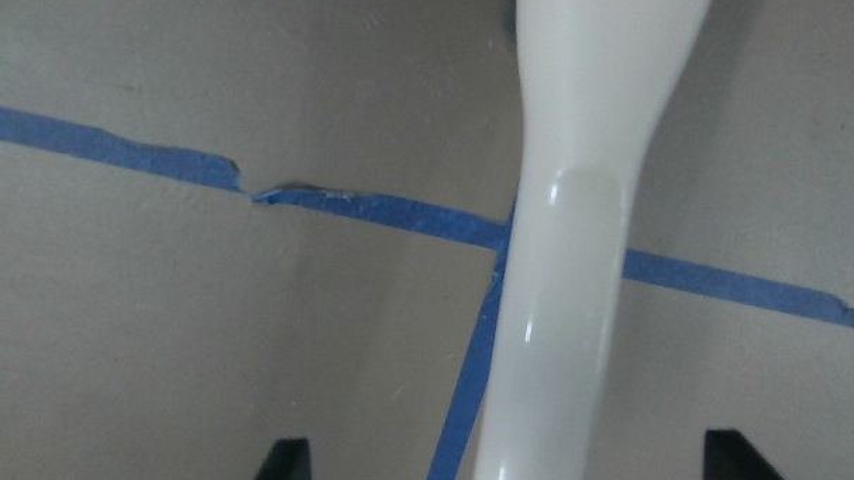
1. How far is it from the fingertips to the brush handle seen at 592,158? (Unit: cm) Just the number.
7.5
